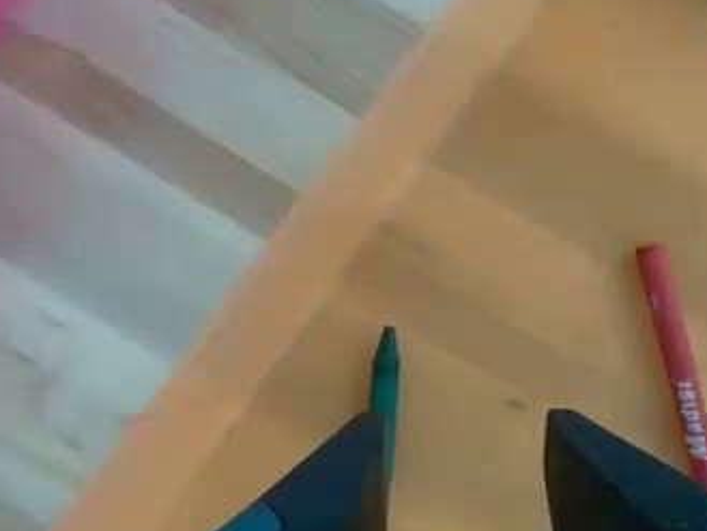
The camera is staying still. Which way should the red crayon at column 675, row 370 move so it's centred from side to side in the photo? left
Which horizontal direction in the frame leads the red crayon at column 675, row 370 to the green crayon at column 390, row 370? left
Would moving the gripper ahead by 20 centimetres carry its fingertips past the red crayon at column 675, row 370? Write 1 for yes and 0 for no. 1
